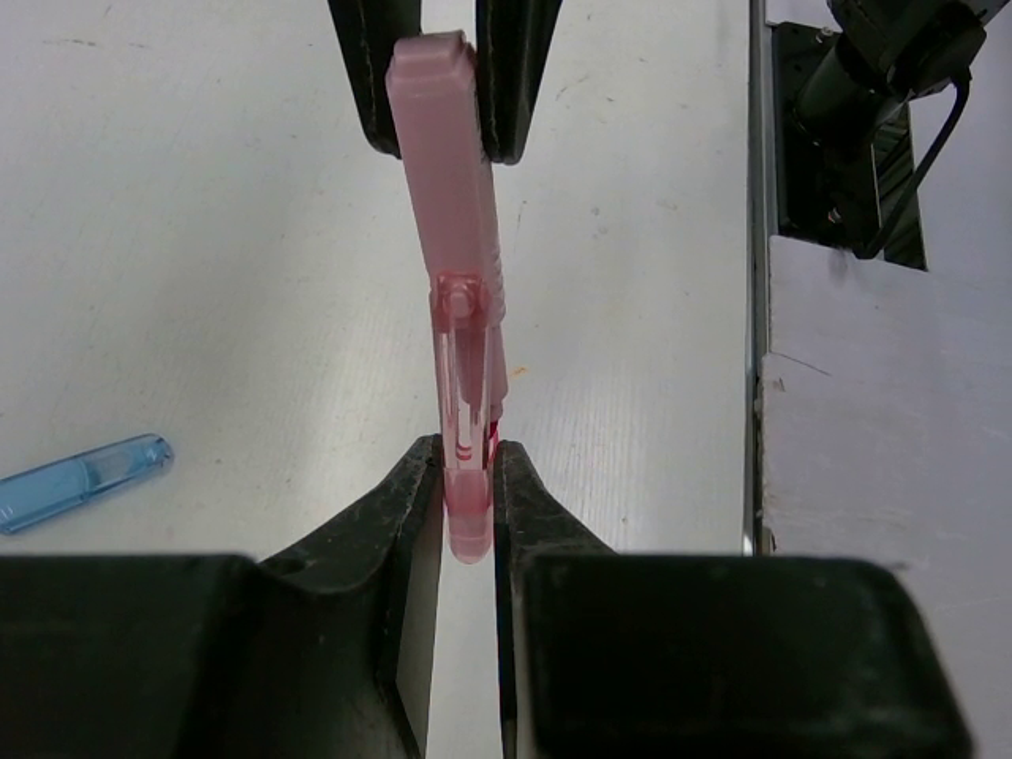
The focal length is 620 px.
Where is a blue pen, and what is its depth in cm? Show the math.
Pixel: (83, 481)
Edges: (73, 456), (90, 501)
Size in the image = √((90 − 73)² + (501 − 456)²) = 48 px
Real size ≈ 2.4 cm
Depth = focal length × real size ÷ size in the image = 620 × 2.4 ÷ 48 = 31.0 cm
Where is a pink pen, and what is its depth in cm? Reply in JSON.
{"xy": [459, 301], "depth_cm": 11.1}
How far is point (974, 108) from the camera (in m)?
0.501
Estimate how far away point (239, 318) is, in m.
0.361
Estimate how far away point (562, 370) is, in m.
0.374
